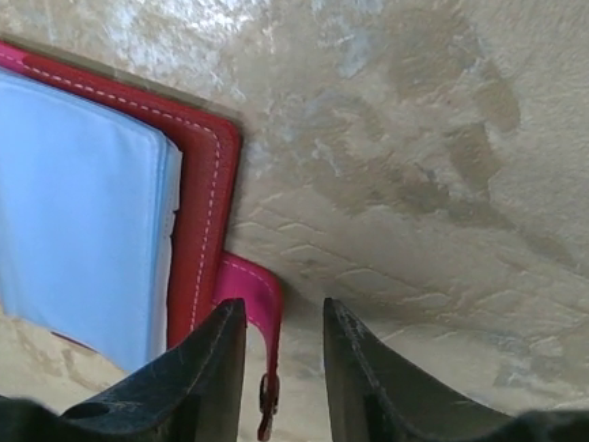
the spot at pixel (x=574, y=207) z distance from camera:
11.5 cm
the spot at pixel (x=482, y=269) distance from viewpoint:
13.0 cm
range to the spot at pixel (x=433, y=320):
14.3 cm
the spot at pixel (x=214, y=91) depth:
12.7 cm
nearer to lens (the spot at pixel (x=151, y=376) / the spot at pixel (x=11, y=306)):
The spot at pixel (x=151, y=376)
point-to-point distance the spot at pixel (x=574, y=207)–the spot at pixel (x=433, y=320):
4.7 cm
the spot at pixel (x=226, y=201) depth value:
13.8 cm
